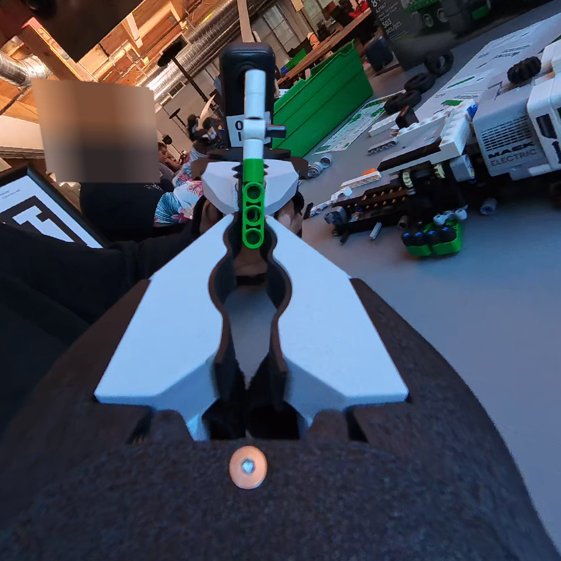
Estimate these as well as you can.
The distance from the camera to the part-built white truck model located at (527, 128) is 15.8 cm.
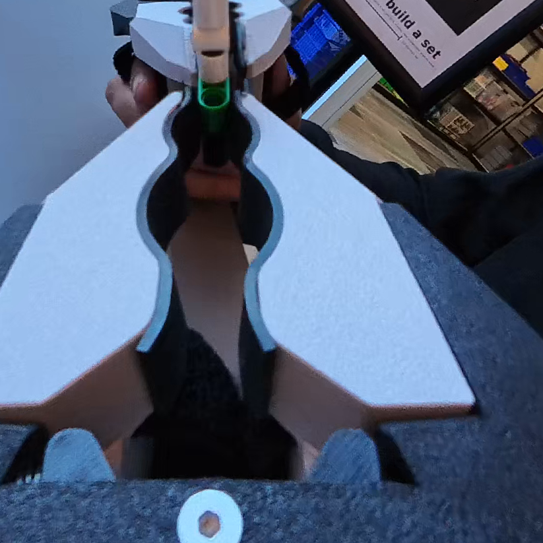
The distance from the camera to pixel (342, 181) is 10.3 cm.
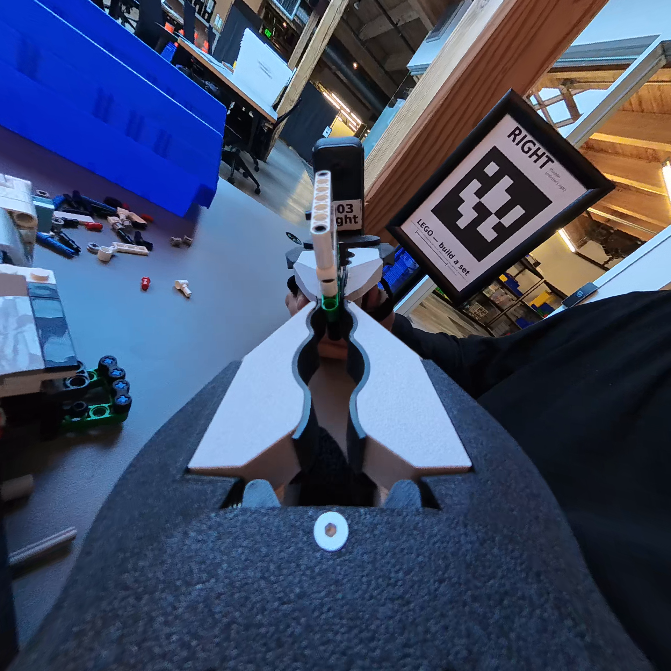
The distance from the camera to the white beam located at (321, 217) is 11.0 cm.
